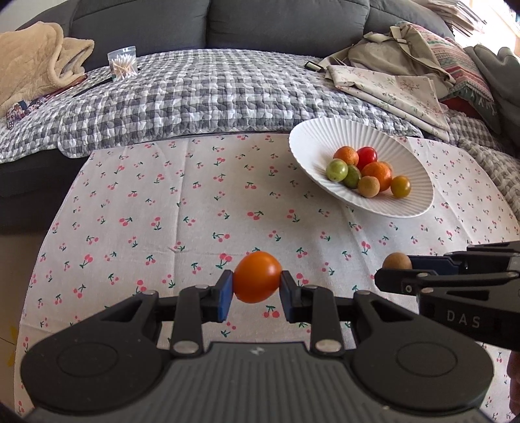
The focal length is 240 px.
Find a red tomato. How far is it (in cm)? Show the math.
Pixel: (257, 273)
Opposite edges: (236, 297), (275, 258)
Span in the image = √((275 - 236)² + (297 - 258)²) = 55 px
Real span ≈ 3.5 cm
Depth = focal length · real span / span in the image = 240 · 3.5 / 55 = 15.3 cm
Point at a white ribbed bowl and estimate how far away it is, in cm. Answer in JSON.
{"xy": [315, 140], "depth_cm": 33.4}
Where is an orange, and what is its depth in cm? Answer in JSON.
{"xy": [376, 169], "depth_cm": 27.7}
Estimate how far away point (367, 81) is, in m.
0.495
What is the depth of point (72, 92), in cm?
48.3
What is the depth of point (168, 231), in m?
0.252
